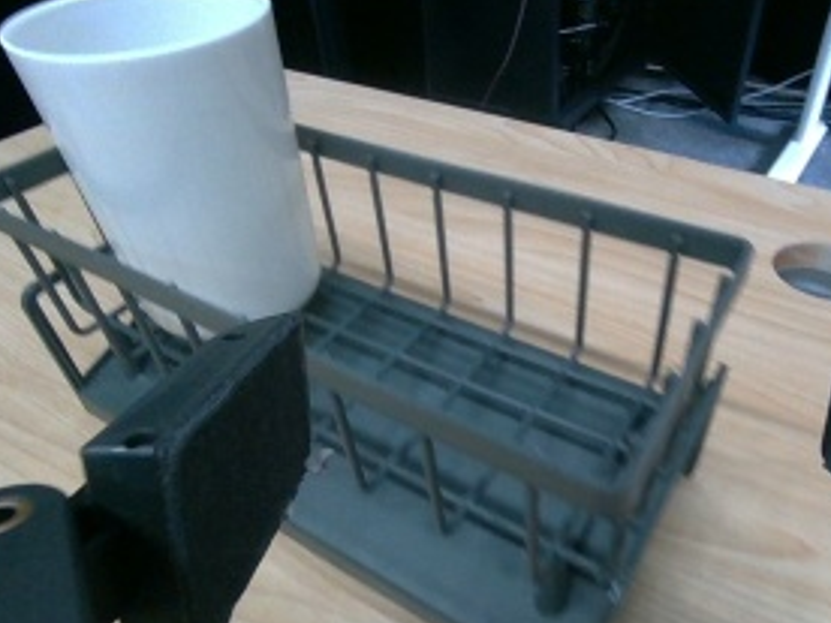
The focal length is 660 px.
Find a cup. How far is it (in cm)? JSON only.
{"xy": [146, 58], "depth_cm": 16.2}
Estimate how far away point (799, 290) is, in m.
0.326
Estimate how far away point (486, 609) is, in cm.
18.8
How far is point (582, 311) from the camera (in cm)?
25.2
